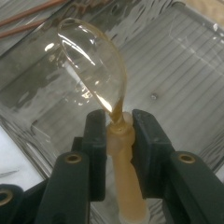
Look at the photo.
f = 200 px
Camera distance of the spot at [207, 139]?
A: 13.4 centimeters B: 21.6 centimeters C: 8.3 centimeters D: 5.1 centimeters
-> B: 21.6 centimeters
How far into the scene is the spot at [158, 79], counting from the camera?
A: 39.2 centimeters B: 64.0 centimeters C: 24.0 centimeters
-> C: 24.0 centimeters
Find the depth of the spot at [12, 132].
A: 7.2 centimeters B: 3.4 centimeters C: 1.6 centimeters D: 15.5 centimeters
-> D: 15.5 centimeters
Tell me how far into the scene the spot at [193, 60] sits, measured from the camera.
A: 24.7 centimeters B: 17.4 centimeters
-> A: 24.7 centimeters
Determine whether the spot at [185, 85] is located at a distance greater than 10 centimeters from the camera.
A: No B: Yes
-> B: Yes
Distance of the spot at [185, 85] relative to the spot at [193, 60]?
A: 3.6 centimeters B: 1.8 centimeters
-> A: 3.6 centimeters
Taking depth into account, what's the distance between the spot at [23, 168] and the spot at [209, 146]?
A: 35.9 centimeters B: 19.6 centimeters C: 65.7 centimeters D: 120.1 centimeters
-> B: 19.6 centimeters
So how far away from us is the spot at [209, 146] in this picture?
A: 21.3 centimeters B: 7.4 centimeters C: 12.6 centimeters
-> A: 21.3 centimeters
